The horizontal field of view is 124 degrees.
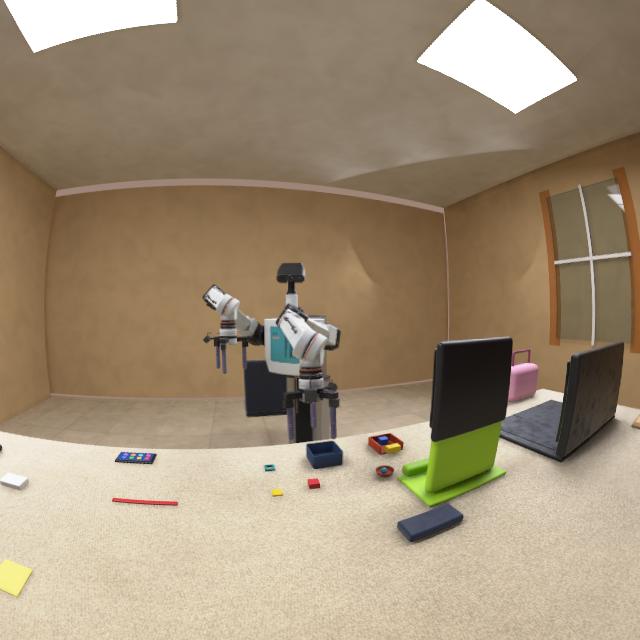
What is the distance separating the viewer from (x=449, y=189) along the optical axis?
4.123 metres

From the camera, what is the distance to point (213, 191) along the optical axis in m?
4.050

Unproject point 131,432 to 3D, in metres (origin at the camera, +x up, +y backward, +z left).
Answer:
(-1.204, -2.556, 2.018)

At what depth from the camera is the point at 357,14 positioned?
1.189 metres

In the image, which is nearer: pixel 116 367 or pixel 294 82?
pixel 294 82

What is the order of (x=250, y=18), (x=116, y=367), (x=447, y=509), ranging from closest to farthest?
(x=447, y=509)
(x=250, y=18)
(x=116, y=367)

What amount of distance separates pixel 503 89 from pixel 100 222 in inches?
211.32

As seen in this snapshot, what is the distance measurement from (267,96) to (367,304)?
3468mm

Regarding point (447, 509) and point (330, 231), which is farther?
point (330, 231)

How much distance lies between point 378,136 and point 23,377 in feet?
17.821

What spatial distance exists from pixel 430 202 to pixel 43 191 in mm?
6406

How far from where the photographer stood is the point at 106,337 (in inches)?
142.90

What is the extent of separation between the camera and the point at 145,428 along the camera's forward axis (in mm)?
2721

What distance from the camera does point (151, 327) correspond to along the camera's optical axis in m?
3.849

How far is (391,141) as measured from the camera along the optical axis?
2921 mm

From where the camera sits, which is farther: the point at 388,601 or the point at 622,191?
the point at 622,191

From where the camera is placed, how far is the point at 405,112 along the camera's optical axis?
233.5 cm

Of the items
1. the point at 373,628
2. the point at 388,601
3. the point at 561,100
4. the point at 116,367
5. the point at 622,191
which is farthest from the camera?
the point at 116,367

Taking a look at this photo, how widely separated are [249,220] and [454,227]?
3536 millimetres

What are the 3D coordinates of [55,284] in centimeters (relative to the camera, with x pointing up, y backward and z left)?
(56.0, -331.8, 417.5)

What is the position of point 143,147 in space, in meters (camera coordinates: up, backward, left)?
(2.049, -2.650, 2.096)

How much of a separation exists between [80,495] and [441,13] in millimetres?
2970

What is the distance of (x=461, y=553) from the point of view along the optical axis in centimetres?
43.9
